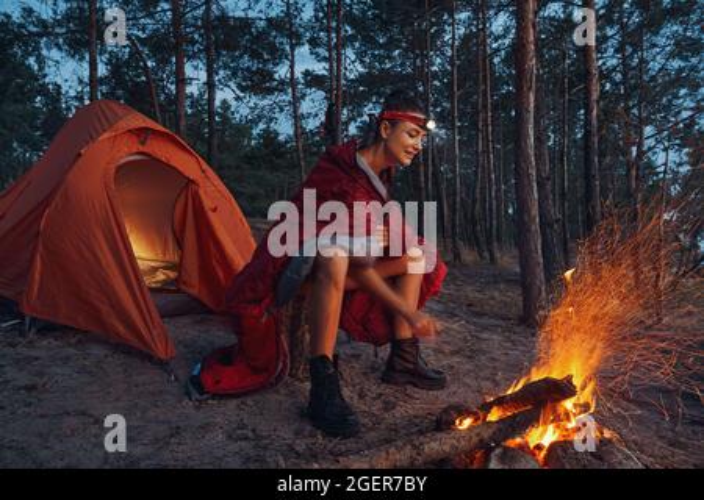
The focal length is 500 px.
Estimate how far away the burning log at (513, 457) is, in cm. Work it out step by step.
Opposite edges: (485, 465), (540, 465)
Real span ≈ 22.6 cm
Apparent span = 540 − 485 = 55 px
Depth = focal length × real span / apparent span = 500 × 22.6 / 55 = 205.5 cm
